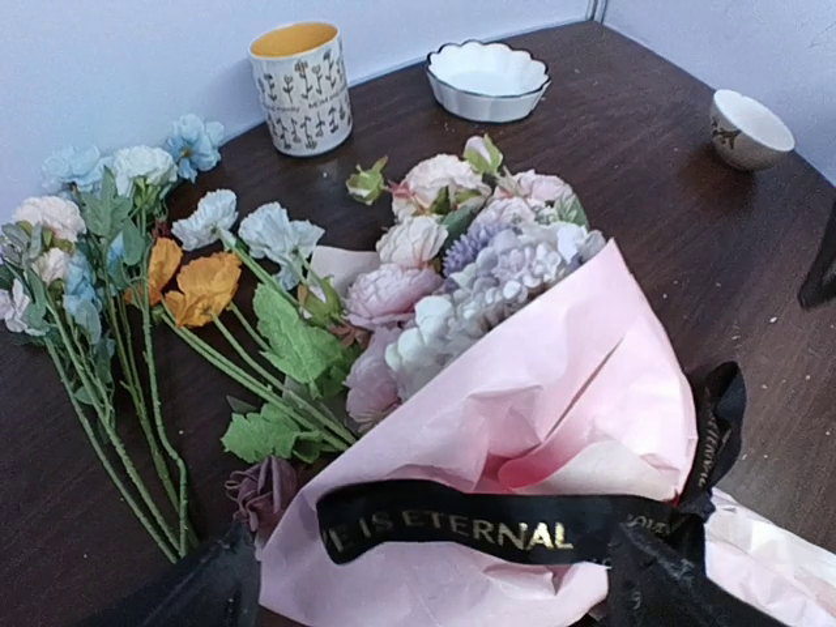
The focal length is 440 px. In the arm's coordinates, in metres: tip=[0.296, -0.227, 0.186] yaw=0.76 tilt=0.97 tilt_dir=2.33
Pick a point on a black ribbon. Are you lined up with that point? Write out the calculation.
Black ribbon: at (515, 528)
Spot straight below the gripper: (432, 560)
Offset right in the image ≈ 0.029 m
Offset up in the image ≈ 0.011 m
Image right, in the arm's axes = (cos(yaw), sin(yaw)) = (cos(0.76), sin(0.76)) = (0.725, 0.689)
Image up, in the arm's axes = (-sin(yaw), cos(yaw)) = (-0.689, 0.725)
Move = offset right * image right + offset up * image up = 0.029 * (0.725, 0.689) + 0.011 * (-0.689, 0.725) = (0.013, 0.028) m
New position = tip + move = (0.296, -0.227) + (0.013, 0.028) = (0.309, -0.199) m
Distance to move = sqrt(0.013^2 + 0.028^2) = 0.031 m
Lined up (within 0.02 m)? 0.031 >= 0.02, so no
